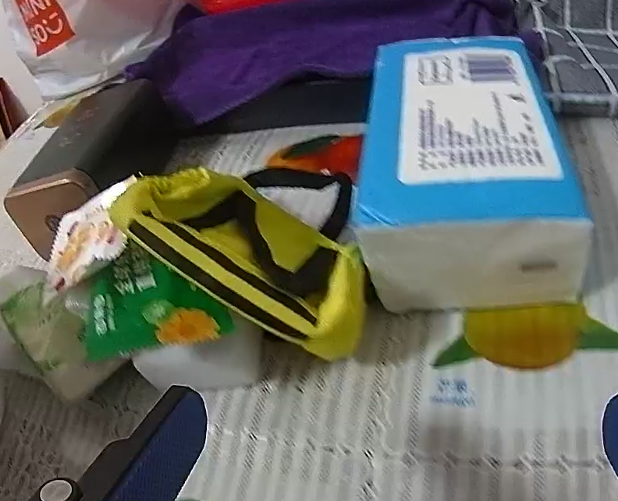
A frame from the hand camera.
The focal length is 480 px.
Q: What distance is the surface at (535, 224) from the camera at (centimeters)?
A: 15.6 centimeters.
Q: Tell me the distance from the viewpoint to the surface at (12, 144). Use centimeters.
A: 51.5 centimeters.
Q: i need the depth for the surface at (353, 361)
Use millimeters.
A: 196 millimeters.
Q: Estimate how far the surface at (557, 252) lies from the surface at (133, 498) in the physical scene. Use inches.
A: 6.3 inches.
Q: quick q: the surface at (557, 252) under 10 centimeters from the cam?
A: Nope.
